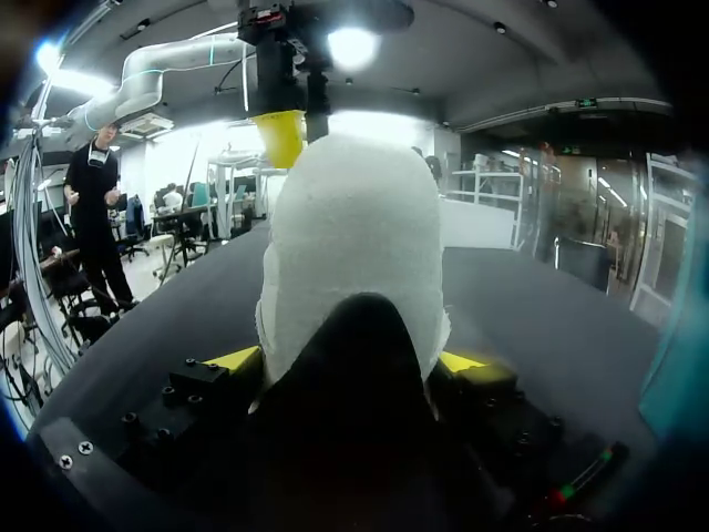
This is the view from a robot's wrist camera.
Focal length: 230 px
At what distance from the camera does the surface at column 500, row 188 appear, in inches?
127.5 in.
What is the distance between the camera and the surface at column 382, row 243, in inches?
3.1 in.
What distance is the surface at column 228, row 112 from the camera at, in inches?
131.2 in.
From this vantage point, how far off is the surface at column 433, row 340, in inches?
3.5 in.
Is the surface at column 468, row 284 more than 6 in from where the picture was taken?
Yes.
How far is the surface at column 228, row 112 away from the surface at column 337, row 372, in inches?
196.7 in.
